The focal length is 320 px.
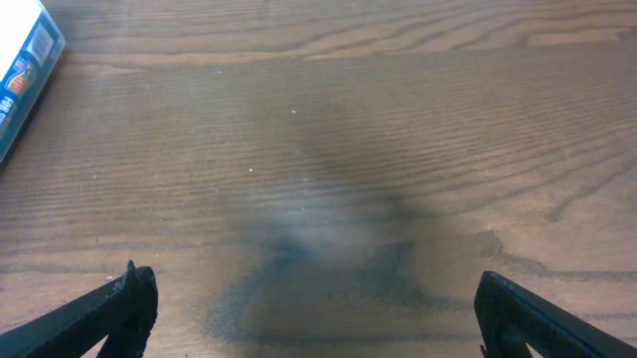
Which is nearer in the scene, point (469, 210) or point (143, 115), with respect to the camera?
point (469, 210)

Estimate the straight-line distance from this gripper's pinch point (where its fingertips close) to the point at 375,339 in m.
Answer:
0.105

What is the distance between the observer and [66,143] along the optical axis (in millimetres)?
240

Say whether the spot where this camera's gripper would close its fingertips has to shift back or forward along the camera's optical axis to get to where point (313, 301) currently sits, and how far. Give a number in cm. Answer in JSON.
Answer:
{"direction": "forward", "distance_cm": 9.2}

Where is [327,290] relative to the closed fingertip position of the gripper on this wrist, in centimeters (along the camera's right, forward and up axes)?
(0.8, 9.5, -3.2)

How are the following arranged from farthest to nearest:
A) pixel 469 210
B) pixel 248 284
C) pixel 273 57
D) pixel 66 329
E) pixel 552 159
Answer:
pixel 273 57
pixel 552 159
pixel 469 210
pixel 248 284
pixel 66 329

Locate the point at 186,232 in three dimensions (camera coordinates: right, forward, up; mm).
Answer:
(-83, 207, -35)

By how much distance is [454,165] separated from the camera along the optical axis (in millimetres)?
238

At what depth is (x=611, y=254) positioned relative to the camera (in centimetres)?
20.5

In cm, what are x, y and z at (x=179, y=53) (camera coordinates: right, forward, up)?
(-12.4, 29.4, 11.4)

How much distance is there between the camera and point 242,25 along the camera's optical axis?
0.317m

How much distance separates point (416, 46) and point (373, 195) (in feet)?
0.560

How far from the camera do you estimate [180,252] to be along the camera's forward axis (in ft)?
0.657

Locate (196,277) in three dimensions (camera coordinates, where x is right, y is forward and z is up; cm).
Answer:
(-7.1, 19.2, -6.0)

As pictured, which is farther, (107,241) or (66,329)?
(107,241)

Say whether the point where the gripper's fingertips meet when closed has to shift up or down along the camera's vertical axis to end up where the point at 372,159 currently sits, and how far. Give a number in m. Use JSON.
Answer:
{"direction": "up", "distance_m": 0.048}

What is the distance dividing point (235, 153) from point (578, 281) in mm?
239

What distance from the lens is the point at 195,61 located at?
289 millimetres

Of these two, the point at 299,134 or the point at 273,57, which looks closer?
the point at 299,134

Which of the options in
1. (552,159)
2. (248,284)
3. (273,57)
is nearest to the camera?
(248,284)

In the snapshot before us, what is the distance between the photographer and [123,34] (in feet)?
1.005

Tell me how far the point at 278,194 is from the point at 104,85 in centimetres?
18.5

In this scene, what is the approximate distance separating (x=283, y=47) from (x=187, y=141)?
0.425ft

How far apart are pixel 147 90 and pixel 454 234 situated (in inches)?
10.34

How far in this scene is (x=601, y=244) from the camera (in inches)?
8.21

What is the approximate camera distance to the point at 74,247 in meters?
0.200
